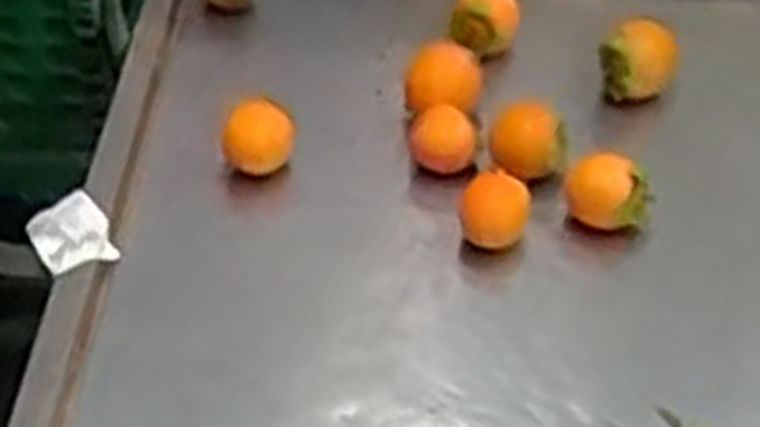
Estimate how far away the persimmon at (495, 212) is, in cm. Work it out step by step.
Endpoints: (494, 169), (494, 254)
Real span ≈ 4.9 cm
Span in the image = 254 − 169 = 85 px
Focal length ≈ 1370 px
Depth = focal length × real span / span in the image = 1370 × 4.9 / 85 = 79.0 cm
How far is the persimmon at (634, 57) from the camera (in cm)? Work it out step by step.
Endpoints: (638, 18), (638, 106)
Real span ≈ 5.7 cm
Span in the image = 106 − 18 = 88 px
Depth = focal length × real span / span in the image = 1370 × 5.7 / 88 = 88.7 cm
